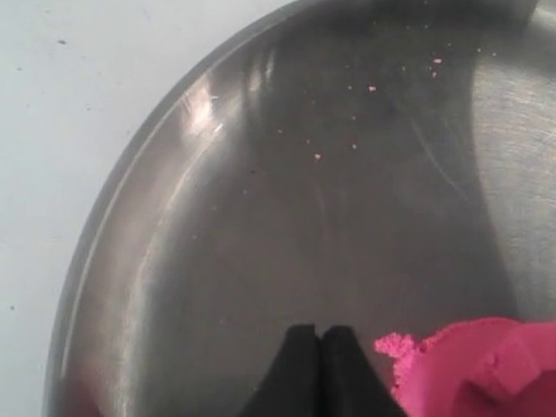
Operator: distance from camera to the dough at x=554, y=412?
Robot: 14.2 cm
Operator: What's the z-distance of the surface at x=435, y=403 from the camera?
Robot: 14.2 cm
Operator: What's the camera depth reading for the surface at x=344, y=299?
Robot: 16.8 cm
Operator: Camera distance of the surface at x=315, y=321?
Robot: 16.3 cm
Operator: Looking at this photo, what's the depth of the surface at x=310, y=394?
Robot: 8.9 cm
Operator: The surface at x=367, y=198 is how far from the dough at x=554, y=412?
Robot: 7.4 cm
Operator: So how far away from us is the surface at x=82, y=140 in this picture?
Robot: 17.2 cm
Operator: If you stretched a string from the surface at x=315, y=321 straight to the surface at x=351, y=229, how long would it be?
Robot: 2.9 cm
